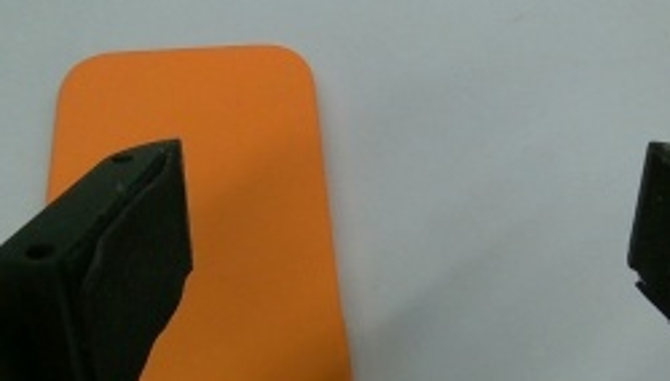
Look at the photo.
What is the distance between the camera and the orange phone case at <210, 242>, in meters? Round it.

0.15m

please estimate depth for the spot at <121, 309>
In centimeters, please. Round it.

8cm

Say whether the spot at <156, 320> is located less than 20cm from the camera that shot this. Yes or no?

yes

